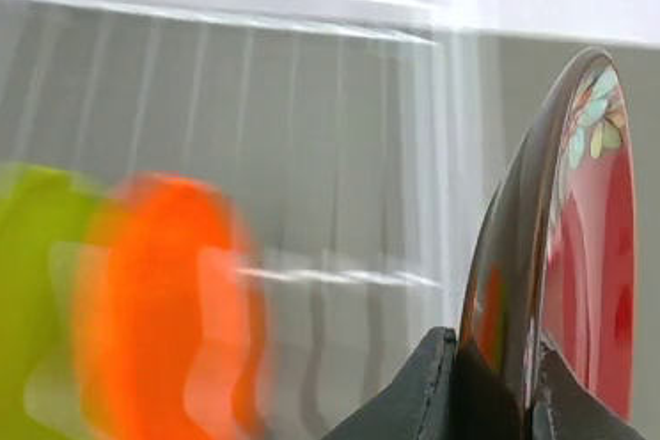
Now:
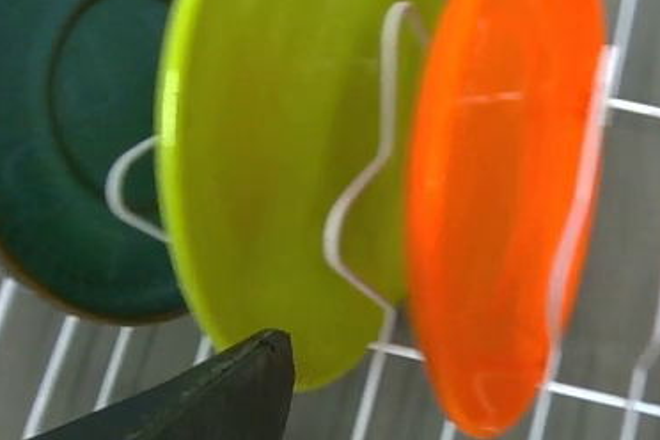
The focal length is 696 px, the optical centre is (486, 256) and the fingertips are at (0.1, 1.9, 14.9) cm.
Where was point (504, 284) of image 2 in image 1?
[166, 403]
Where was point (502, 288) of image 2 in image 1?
[164, 405]
